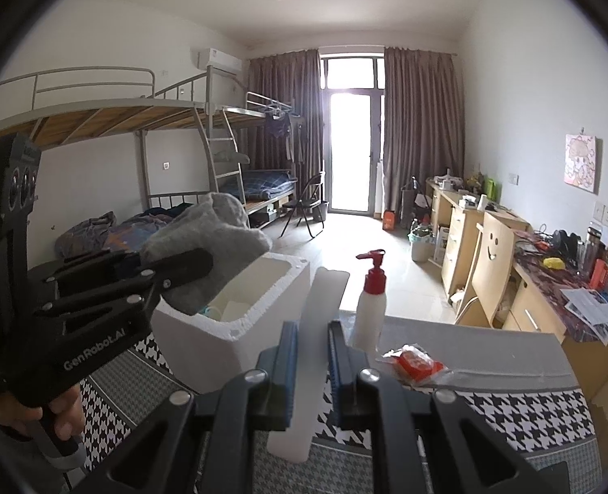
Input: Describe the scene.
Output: A dorm-like room has metal bunk beds on the left, cluttered desks on the right and a glazed door between curtains at the back. In the foreground, black grippers reach over a patterned table, one holding a grey cloth over a white box and another holding a white strip. A pump bottle and a small packet also sit on the table.
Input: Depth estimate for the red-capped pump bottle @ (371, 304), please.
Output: 28cm
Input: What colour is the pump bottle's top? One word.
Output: Red
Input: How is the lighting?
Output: The room is bright, with the glass door at the back overexposed.
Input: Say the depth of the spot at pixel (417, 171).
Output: 316cm
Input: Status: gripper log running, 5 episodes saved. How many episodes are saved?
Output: The status says 5 episodes are saved.
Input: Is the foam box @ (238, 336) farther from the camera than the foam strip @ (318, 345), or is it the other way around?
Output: The foam box
